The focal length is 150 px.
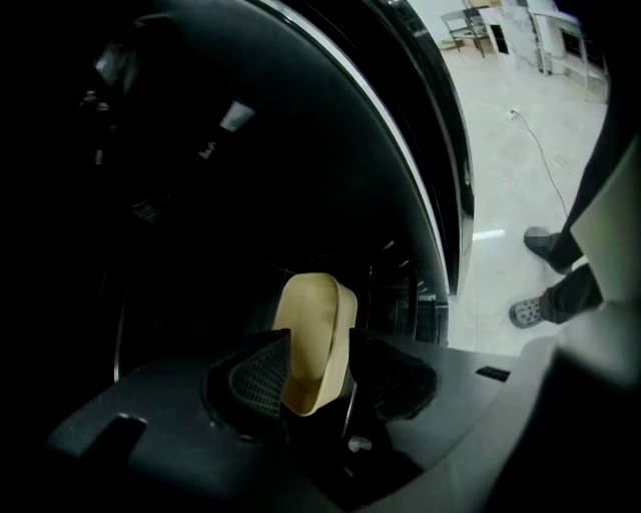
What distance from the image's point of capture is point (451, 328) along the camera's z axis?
547 millimetres

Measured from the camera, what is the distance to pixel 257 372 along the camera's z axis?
5.8 centimetres

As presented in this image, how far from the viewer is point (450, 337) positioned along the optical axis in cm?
53.4

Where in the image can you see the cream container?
[315,302]
